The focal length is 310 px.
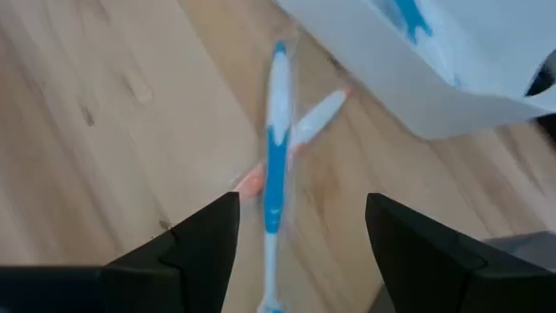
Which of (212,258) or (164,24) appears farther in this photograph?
(164,24)

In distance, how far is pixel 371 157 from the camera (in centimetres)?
21.2

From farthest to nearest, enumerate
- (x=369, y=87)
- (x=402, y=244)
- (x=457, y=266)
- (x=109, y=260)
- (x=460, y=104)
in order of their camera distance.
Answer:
1. (x=369, y=87)
2. (x=460, y=104)
3. (x=109, y=260)
4. (x=402, y=244)
5. (x=457, y=266)

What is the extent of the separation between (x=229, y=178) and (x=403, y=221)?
11.8 cm

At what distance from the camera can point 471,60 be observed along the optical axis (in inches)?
10.18

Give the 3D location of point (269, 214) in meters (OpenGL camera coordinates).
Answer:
(-0.005, -0.032, -0.171)

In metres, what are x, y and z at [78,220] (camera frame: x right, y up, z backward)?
(-0.102, -0.033, -0.155)

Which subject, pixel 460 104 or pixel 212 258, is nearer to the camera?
pixel 212 258

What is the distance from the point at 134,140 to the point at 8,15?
10.2 centimetres

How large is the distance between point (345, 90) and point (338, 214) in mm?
88

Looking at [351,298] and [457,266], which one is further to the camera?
[351,298]

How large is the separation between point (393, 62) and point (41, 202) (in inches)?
8.25

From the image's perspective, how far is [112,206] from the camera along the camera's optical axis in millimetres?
161

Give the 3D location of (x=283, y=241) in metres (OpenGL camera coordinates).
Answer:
(0.003, -0.050, -0.181)

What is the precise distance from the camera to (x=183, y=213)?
0.170 metres

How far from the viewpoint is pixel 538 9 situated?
0.226 m

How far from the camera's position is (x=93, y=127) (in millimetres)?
168

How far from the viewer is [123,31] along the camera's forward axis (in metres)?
0.187

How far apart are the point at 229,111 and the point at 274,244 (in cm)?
8.5

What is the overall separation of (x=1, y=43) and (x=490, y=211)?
0.333 metres

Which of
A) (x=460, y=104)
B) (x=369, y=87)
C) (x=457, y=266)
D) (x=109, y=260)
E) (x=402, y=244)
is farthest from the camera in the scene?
(x=369, y=87)

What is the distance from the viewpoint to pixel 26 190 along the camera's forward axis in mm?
152

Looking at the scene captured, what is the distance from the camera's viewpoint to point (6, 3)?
0.172m
